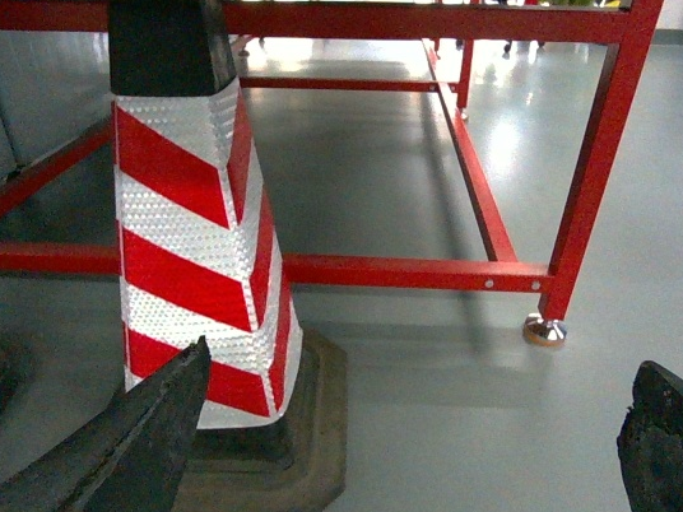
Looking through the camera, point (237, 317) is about 23.3 in away.
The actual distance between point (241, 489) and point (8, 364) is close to 17.7 in.
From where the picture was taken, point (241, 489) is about 26.3 in away.
